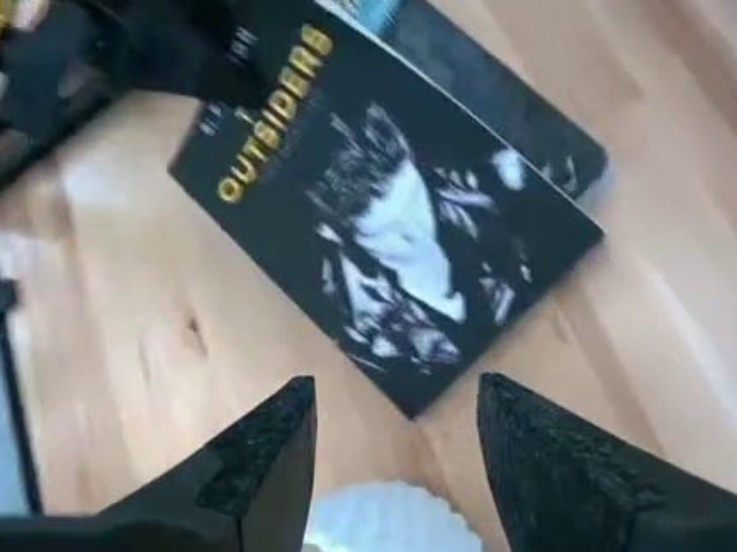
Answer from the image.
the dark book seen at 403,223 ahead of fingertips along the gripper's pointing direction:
19 centimetres
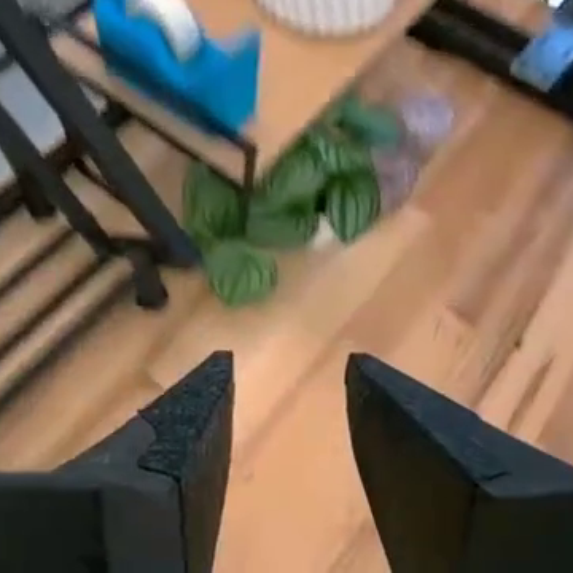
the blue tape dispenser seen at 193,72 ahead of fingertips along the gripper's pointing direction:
25 centimetres
